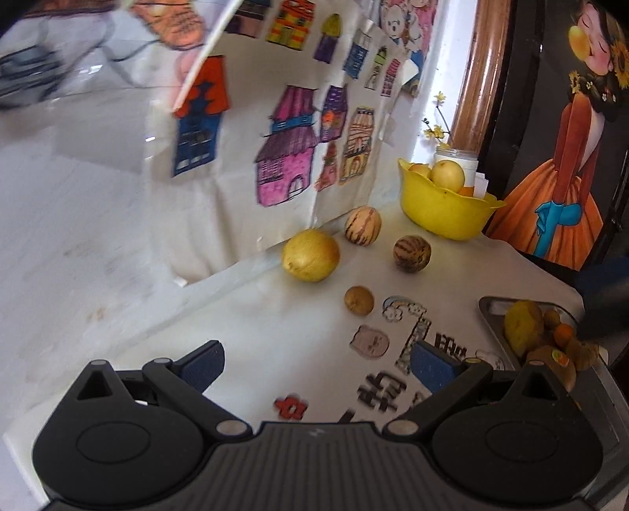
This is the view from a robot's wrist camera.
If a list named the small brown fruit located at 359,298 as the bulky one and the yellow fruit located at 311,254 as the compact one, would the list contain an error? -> yes
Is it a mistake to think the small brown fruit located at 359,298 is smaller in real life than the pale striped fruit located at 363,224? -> no
